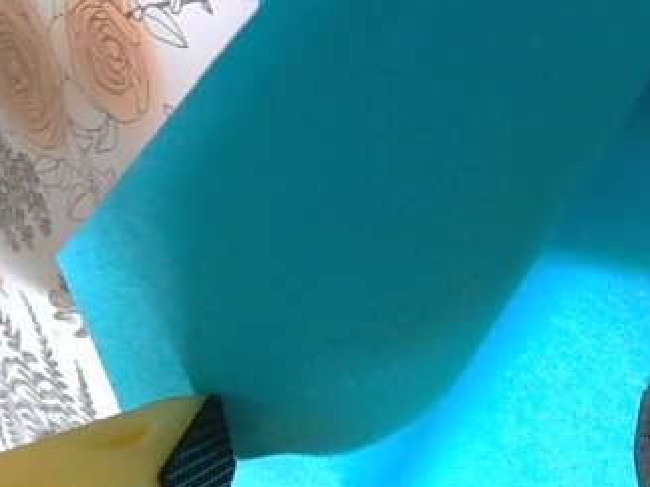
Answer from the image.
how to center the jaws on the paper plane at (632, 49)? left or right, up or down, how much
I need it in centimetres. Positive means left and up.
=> [-2, +5]
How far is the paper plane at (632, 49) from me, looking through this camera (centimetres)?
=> 7
